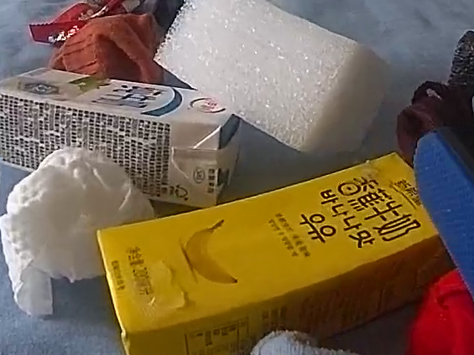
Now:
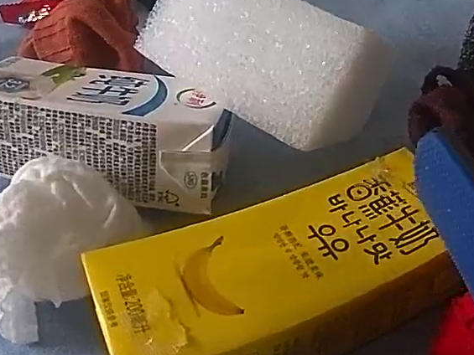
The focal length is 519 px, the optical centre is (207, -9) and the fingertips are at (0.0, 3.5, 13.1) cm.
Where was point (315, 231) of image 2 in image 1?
[307, 219]
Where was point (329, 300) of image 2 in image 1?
[315, 275]
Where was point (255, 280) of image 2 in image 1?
[249, 255]
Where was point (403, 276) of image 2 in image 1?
[384, 259]
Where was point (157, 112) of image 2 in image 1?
[171, 114]
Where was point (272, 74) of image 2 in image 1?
[274, 82]
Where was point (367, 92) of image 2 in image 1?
[365, 103]
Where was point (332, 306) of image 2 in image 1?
[317, 280]
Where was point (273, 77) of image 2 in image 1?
[274, 84]
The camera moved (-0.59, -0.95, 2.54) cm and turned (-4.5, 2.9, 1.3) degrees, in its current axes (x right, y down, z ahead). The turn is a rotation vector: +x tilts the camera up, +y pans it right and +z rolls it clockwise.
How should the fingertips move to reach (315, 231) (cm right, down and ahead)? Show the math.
In image 1: (307, 219)
Lens distortion: large, but it mostly cancels out here
Without the rotation = (307, 219) rotated by (4.5, -2.9, -1.3) degrees = (282, 168)
Shift in y = 168 − 231 = -63 px
Pixels from centre = 168 − (-9) = 177 px
Depth = (focal length × move down − pixels from centre × move ahead) ÷ shift = (519 × (-0.95) − 177 × 2.54) ÷ (-63) = (-493.05 − 449.58) ÷ (-63) = -942.63 ÷ (-63) = 15.0 cm
Right of the camera ≈ 3.4 cm
Down from the camera ≈ 7.7 cm
Offset = (right, down, depth) − fingertips = (3.4, 7.7, 15.0) − (0.0, 3.5, 13.1) = (3.4, 4.2, 1.9) cm
If I closed now, would that point be between the fingertips? no
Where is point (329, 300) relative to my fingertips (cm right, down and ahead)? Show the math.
In image 1: (315, 275)
Lens distortion: too large to triangulate
Depth ≈ 11.8 cm
Right of the camera ≈ 3.3 cm
Down from the camera ≈ 8.3 cm
Offset = (right, down, depth) − fingertips = (3.3, 8.3, 11.8) − (0.0, 3.5, 13.1) = (3.3, 4.8, -1.3) cm
If I closed now, would that point be between the fingertips? no
